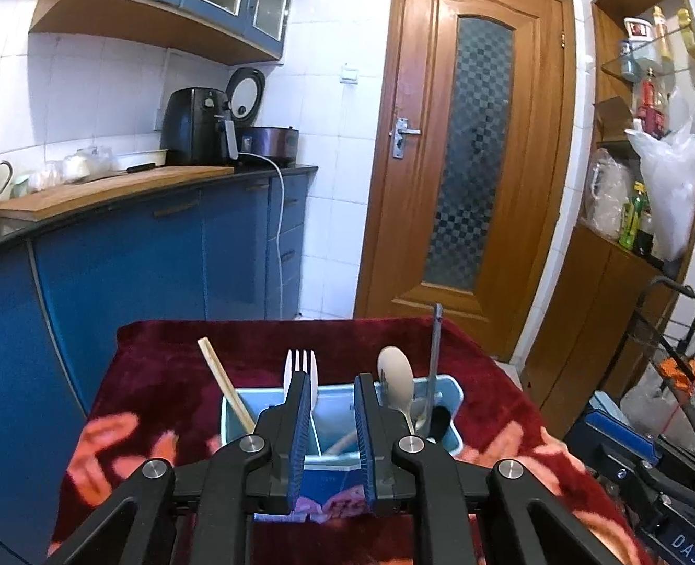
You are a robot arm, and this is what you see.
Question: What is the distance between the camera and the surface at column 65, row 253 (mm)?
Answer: 387 mm

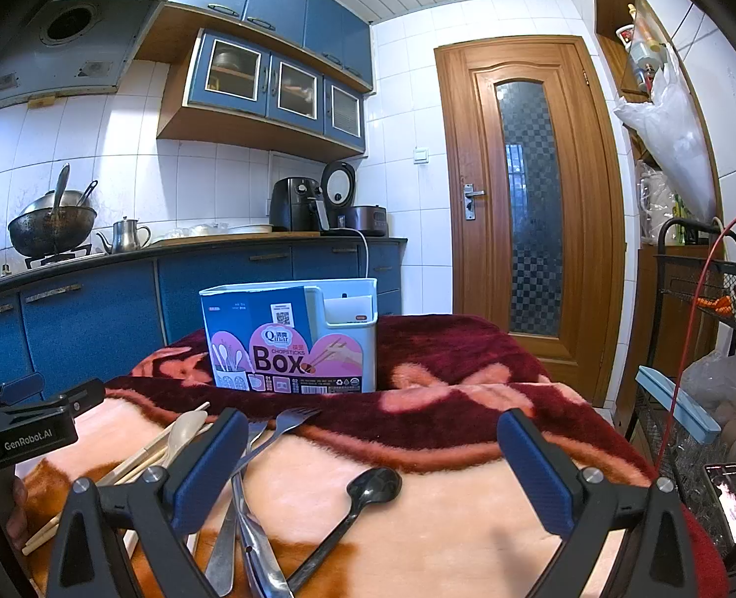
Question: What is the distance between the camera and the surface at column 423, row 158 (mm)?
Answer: 1478 mm

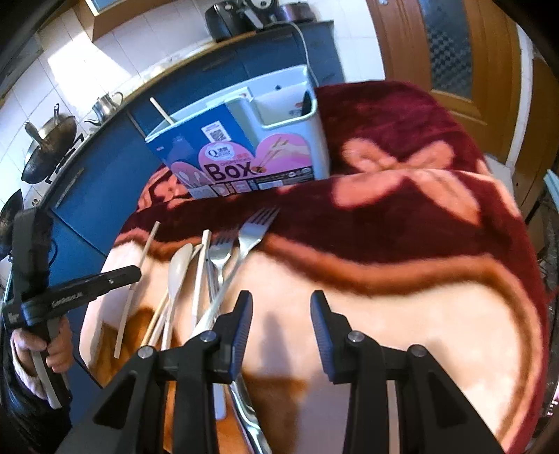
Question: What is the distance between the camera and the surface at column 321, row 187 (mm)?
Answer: 198 mm

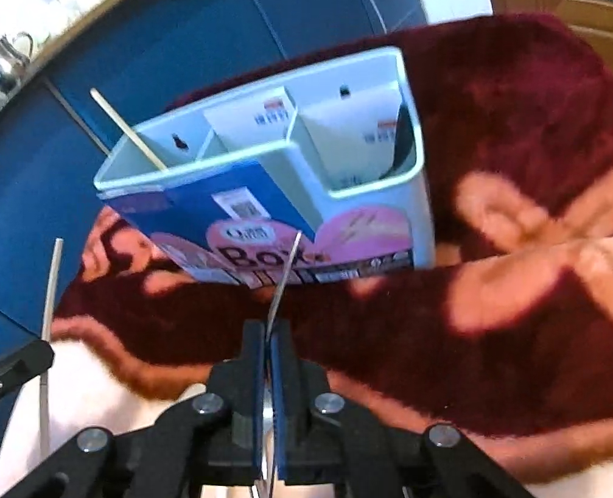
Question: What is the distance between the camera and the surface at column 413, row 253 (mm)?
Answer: 210 mm

